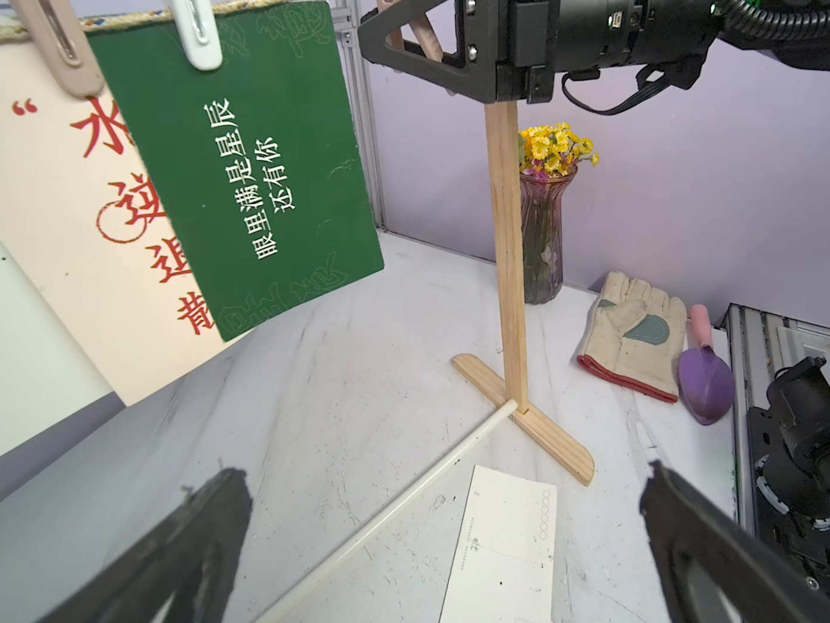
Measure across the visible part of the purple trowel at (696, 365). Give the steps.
Real size: about 6.1 cm
Edge pixels: (679, 368), (723, 361)
Apparent size = sqrt((723 - 679)^2 + (368 - 361)^2) = 45 px
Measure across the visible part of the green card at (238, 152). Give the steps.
Real size: about 10.6 cm
Edge pixels: (156, 189), (349, 104)
Apparent size = sqrt((349 - 156)^2 + (189 - 104)^2) = 211 px
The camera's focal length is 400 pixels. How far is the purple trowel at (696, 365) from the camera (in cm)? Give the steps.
Distance from the camera = focal length * real size / apparent size = 400 * 6.1 / 45 = 54.2 cm
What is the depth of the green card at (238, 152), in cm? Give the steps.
Distance from the camera = focal length * real size / apparent size = 400 * 10.6 / 211 = 20.1 cm
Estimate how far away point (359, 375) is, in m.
0.57
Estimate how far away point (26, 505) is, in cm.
43.1
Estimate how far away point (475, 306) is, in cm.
68.3
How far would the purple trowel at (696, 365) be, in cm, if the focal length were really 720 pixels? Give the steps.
Distance from the camera = focal length * real size / apparent size = 720 * 6.1 / 45 = 97.6 cm
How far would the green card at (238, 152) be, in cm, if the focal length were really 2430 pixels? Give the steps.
Distance from the camera = focal length * real size / apparent size = 2430 * 10.6 / 211 = 122.1 cm
